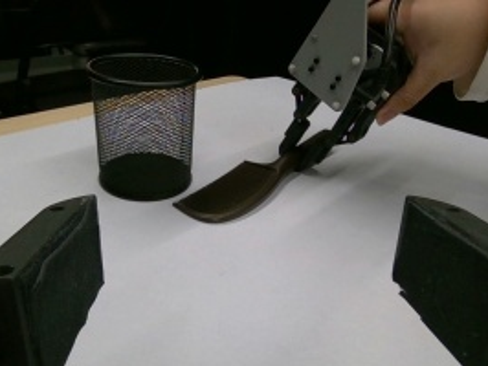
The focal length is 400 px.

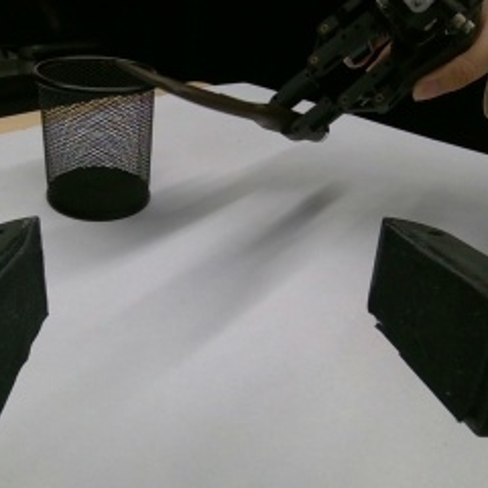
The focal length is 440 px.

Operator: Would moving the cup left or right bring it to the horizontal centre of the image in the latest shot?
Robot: Right
